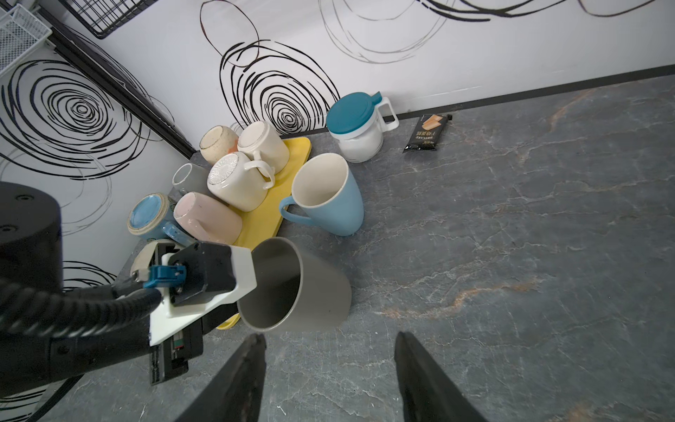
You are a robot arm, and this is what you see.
The yellow tray at x=261, y=220 stays where it is. Does the black packet need to be moved left or right to reach it?
Left.

Looking through the camera, how would the mug at x=324, y=188 have to move, left/right, up/down and forward/back, to end up at the yellow tray at x=261, y=220? Measure in m.
Left: 0.127 m, down: 0.050 m, forward: 0.119 m.

Looking at this wrist camera image, in which direction, left or right, would the blue cup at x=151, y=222 have to be shifted to sit in line with the gripper?
Right.

To get to the yellow tray at x=261, y=220, does the black packet need to travel up or down in the frame?
Down.

The black packet stays where it is. Does the blue cup need to move up or down in the image to get there?
Up.

Quick check: if the gripper pushes 0.7 m straight ahead, do the fingertips go beyond the blue cup? Yes or no?
Yes.

